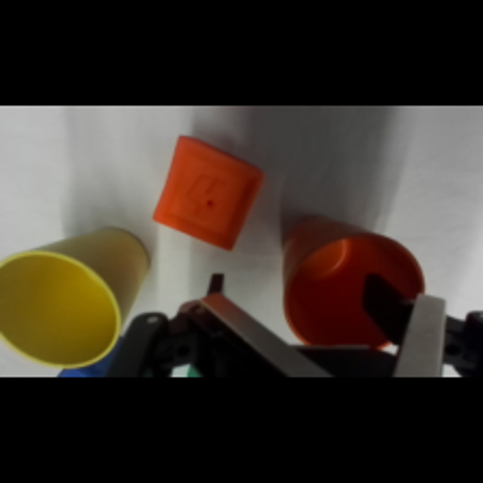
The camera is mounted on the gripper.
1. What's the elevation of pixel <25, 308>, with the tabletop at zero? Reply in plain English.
It's 2.3 inches up.
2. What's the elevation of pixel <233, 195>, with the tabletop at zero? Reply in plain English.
Its height is 1.9 inches.
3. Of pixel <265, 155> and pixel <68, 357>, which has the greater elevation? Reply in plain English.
Pixel <68, 357> is higher.
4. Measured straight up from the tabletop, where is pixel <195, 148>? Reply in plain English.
Its height is 2.0 inches.
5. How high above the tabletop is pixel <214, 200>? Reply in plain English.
Its height is 1.9 inches.
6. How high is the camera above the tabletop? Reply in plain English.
It's 8.2 inches up.
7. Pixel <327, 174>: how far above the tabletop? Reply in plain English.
It's 0.0 inches up.
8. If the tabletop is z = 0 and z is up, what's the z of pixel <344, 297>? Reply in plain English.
Its height is 1.1 inches.
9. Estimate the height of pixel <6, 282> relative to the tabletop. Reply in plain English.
It's 2.7 inches up.
